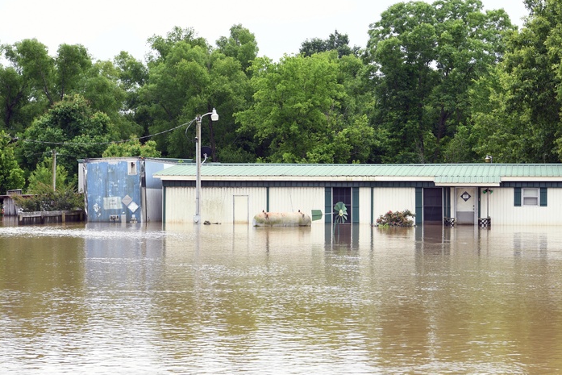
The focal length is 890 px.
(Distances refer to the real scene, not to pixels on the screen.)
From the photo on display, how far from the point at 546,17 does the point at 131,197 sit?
98.5 ft

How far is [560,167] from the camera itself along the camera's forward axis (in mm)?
52283

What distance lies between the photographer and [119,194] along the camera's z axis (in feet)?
190

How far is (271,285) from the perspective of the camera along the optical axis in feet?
64.2

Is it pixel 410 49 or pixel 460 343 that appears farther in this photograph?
pixel 410 49

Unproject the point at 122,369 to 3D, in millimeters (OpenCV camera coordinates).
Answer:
(-1909, 2203, 10780)

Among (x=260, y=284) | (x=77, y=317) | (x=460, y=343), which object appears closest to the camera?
(x=460, y=343)

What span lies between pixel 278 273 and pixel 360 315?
7334 millimetres

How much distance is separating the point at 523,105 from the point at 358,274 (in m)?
41.0

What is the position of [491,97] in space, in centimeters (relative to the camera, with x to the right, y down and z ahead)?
(1600, -681, 6728)

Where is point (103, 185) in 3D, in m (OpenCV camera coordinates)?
(-11.49, -0.10, 58.05)

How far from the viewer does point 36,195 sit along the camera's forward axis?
198ft

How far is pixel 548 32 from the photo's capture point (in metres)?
58.6

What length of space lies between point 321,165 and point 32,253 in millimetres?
31274

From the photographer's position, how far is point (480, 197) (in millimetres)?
52092

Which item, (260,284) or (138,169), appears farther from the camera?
(138,169)

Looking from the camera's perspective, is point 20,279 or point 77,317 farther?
point 20,279

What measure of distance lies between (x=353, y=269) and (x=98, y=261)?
7.62 meters

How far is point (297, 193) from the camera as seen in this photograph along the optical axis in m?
54.1

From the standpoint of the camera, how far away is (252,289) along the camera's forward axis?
1867 cm

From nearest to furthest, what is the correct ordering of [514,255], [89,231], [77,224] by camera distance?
[514,255] → [89,231] → [77,224]

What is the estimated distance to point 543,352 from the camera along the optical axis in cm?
1177

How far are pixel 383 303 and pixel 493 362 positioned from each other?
18.0ft
